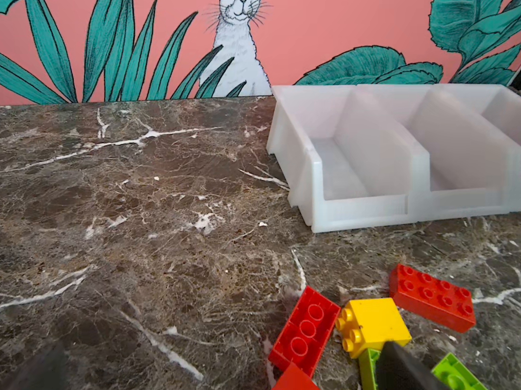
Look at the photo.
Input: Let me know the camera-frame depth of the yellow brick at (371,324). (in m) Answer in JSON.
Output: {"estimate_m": 0.251}
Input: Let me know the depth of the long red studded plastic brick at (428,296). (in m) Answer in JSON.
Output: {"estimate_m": 0.286}
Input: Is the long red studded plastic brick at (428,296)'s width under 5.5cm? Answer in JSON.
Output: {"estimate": true}
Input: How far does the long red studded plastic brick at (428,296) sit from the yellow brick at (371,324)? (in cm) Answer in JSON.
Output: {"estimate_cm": 7.7}
